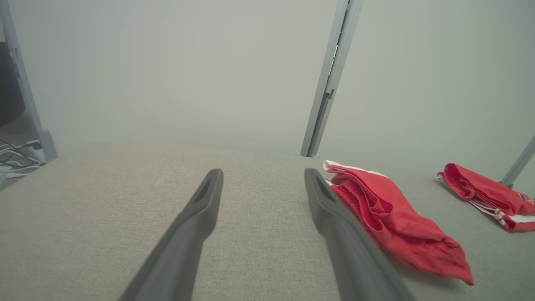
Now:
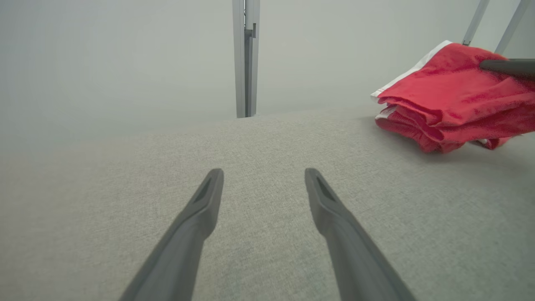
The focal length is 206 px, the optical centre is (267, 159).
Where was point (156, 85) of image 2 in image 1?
[251, 119]
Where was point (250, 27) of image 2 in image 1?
[329, 91]
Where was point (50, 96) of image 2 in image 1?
[184, 112]
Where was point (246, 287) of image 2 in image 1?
[302, 244]
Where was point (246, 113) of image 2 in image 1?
[308, 154]
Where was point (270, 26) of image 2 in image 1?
[344, 93]
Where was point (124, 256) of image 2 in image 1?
[245, 212]
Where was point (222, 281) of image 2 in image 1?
[290, 237]
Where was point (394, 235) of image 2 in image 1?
hidden
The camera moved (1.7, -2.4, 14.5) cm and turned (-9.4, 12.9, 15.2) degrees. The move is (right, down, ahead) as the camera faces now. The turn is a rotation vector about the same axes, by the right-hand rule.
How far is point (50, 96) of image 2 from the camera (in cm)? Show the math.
Match in image 1: (184, 112)
Lens distortion: too large to triangulate
Depth by eye ≈ 43.9 cm
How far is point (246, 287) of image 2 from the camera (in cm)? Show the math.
Match in image 1: (302, 244)
Lens distortion: small
Without the rotation = (302, 244) rotated by (9.4, -12.9, -15.2) degrees = (270, 200)
Parallax in y = 200 - 287 = -87 px
Pixels from centre = 200 - 159 = 41 px
Depth = (focal length * move down - pixels from centre * move ahead) / parallax = (206 * (-2.4) - 41 * 14.5) / (-87) = (-494.4 - 594.5) / (-87) = -1088.9 / (-87) = 12.5 cm
